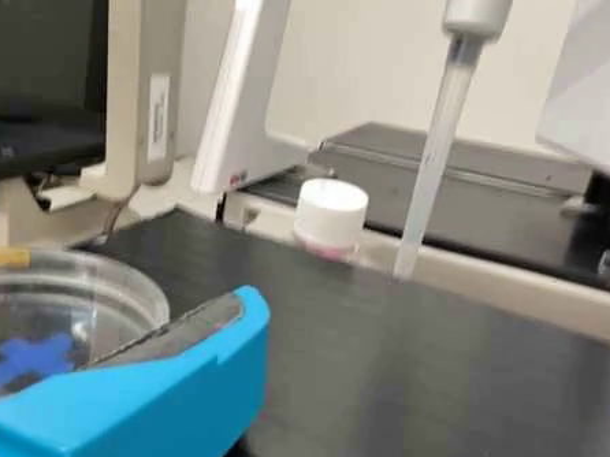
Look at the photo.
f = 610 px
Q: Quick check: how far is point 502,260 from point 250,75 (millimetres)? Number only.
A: 187
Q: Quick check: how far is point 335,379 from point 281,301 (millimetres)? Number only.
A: 58
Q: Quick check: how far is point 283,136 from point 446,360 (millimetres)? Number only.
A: 265
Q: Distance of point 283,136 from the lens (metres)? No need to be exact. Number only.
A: 0.46
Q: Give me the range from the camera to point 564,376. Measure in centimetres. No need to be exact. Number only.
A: 23
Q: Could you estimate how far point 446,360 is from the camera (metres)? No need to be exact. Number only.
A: 0.23
